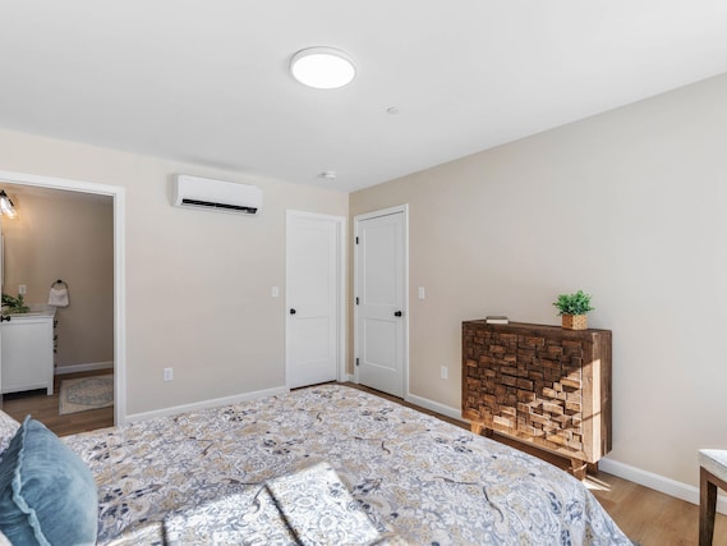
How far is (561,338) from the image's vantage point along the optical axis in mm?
2413

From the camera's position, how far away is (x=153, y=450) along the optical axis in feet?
4.84

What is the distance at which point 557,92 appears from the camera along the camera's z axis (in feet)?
7.49

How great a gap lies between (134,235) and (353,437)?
2791 millimetres

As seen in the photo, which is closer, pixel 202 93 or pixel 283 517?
pixel 283 517

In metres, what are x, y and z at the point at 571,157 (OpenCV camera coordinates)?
(1.47, -0.81, 2.71)

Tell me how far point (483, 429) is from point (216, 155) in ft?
10.5

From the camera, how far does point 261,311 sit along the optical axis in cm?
405

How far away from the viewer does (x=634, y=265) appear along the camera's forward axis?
7.90 ft

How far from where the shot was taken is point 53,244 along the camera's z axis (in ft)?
16.7

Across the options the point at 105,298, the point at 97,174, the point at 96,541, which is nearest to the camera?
the point at 96,541

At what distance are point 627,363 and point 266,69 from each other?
9.11 feet

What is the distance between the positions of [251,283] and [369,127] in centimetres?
209

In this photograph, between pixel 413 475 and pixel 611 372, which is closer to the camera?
pixel 413 475

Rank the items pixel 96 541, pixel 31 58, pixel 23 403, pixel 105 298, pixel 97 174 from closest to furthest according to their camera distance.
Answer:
pixel 96 541 < pixel 31 58 < pixel 97 174 < pixel 23 403 < pixel 105 298

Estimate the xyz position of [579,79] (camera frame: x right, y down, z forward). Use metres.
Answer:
(1.20, -1.08, 2.14)

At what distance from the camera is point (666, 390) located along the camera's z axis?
2.29m

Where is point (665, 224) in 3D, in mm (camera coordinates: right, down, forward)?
(1791, -289, 2291)

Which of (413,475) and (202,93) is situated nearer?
(413,475)

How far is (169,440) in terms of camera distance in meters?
1.57

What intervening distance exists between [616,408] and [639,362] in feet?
1.14

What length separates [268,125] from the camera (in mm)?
2726

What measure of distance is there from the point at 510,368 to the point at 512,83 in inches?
71.6
